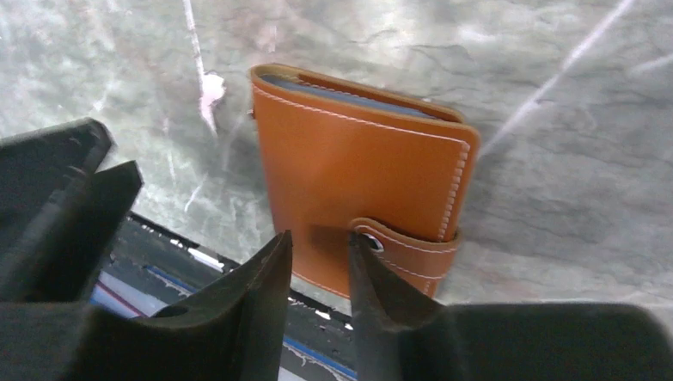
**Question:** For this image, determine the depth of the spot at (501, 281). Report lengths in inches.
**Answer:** Approx. 5.9 in.

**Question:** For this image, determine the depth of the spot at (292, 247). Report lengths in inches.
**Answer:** Approx. 6.6 in.

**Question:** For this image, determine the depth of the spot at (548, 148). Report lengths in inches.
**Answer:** Approx. 4.3 in.

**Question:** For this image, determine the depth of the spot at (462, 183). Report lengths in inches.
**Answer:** Approx. 4.4 in.

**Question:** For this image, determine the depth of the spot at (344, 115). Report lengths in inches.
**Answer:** Approx. 4.4 in.

